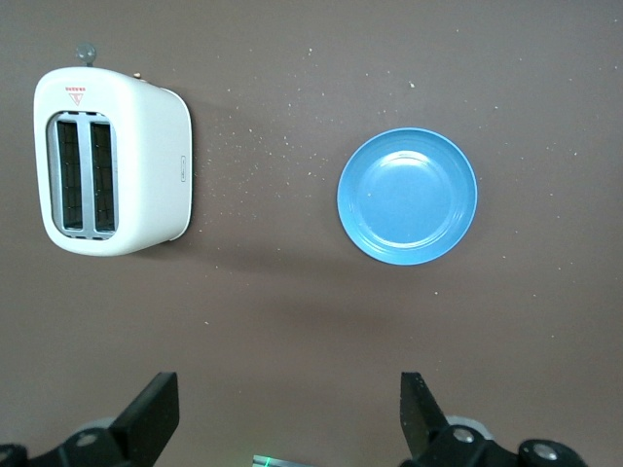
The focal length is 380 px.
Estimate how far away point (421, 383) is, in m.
0.14
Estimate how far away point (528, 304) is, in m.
0.57
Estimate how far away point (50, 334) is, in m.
0.68
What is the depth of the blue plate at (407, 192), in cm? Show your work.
Physical size: about 19.6 cm
Opposite edges: (357, 245), (456, 147)
Size in pixels = sqrt((456 - 357)^2 + (245 - 147)^2) = 139 px
Depth = focal length * physical size / size in pixels = 380 * 19.6 / 139 = 53.6 cm
